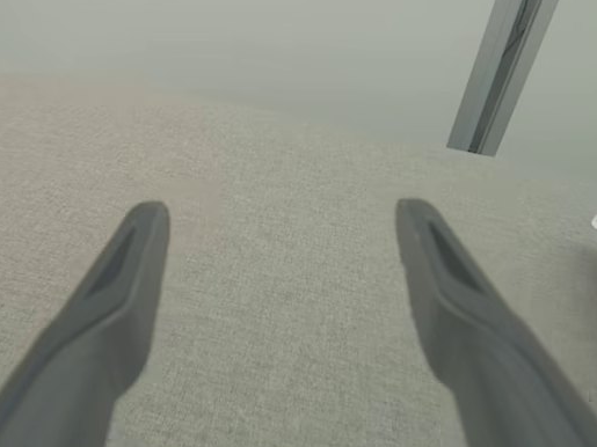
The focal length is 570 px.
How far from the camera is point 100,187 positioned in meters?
0.334

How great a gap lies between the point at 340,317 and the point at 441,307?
0.648 feet

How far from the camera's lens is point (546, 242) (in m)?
0.357

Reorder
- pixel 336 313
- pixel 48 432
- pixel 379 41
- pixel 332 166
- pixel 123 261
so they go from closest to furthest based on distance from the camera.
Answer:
pixel 48 432, pixel 123 261, pixel 336 313, pixel 332 166, pixel 379 41

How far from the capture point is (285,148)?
1.358 feet

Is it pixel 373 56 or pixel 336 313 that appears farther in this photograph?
pixel 373 56

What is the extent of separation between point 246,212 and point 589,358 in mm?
187

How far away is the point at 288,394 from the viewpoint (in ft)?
0.783

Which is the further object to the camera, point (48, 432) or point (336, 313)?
point (336, 313)

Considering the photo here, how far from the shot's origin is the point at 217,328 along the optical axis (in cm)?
25.9

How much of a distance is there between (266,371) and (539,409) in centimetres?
18.7

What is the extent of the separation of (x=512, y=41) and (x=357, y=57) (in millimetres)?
189

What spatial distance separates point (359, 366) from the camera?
0.254m

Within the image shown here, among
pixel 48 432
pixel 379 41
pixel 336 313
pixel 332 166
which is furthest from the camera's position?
pixel 379 41

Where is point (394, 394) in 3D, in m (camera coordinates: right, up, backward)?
(0.038, -0.069, -0.245)

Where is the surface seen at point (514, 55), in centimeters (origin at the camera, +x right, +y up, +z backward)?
(26.2, 20.4, -68.0)

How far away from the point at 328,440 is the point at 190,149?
226 millimetres

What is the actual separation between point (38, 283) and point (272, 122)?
229 millimetres

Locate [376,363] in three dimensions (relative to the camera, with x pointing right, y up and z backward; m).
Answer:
(0.032, -0.059, -0.257)

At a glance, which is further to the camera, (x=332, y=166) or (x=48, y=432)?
(x=332, y=166)

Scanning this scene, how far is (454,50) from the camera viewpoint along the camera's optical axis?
674 mm

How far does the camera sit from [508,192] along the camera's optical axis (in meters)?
0.407

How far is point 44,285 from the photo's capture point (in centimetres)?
26.3
